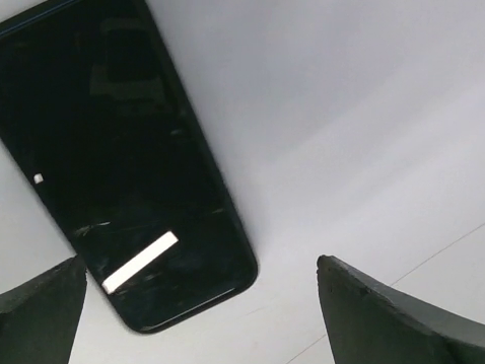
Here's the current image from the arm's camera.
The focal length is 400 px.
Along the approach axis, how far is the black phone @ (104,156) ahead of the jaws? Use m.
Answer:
0.048 m
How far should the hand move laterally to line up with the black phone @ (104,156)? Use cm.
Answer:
4.1 cm left
